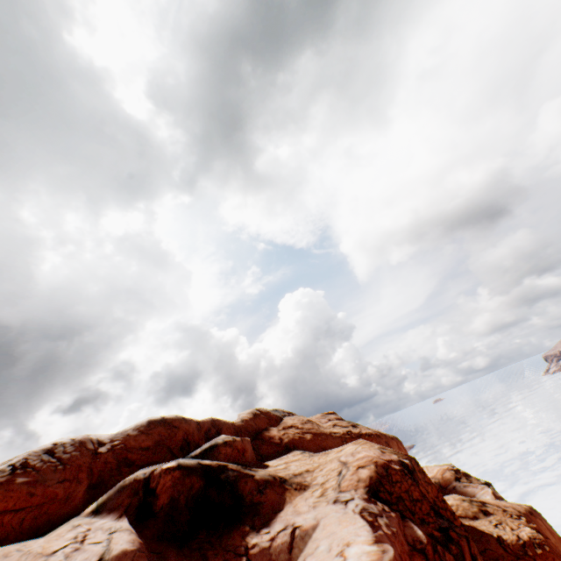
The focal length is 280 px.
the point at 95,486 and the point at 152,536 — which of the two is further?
the point at 95,486

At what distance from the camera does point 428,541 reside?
13.6 meters

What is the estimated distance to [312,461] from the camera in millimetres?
22609

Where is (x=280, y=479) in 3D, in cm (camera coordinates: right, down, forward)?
(3, 1358, 1919)

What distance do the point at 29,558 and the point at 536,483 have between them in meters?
89.2

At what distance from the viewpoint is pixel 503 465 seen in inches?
3056

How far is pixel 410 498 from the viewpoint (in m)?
16.2

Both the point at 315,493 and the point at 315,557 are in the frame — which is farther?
the point at 315,493

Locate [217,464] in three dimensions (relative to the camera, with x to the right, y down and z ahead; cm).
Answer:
(-430, 1260, 1925)

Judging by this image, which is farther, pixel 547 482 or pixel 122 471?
pixel 547 482

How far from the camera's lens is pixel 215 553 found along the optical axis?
13.6 m

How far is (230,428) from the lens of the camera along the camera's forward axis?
1094 inches

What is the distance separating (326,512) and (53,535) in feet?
45.7

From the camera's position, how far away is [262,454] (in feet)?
87.7

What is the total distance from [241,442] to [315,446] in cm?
960

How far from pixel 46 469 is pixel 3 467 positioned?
2.37 metres

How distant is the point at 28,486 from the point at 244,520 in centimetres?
1350

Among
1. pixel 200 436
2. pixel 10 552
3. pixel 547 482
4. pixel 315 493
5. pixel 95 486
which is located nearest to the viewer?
pixel 10 552

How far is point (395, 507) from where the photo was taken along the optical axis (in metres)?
15.5

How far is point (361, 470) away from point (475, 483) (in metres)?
30.9

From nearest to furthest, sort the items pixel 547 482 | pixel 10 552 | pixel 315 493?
pixel 10 552, pixel 315 493, pixel 547 482

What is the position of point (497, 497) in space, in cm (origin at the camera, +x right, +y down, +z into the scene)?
(2410, 2410, 3116)

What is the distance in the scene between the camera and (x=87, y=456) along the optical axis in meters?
20.2
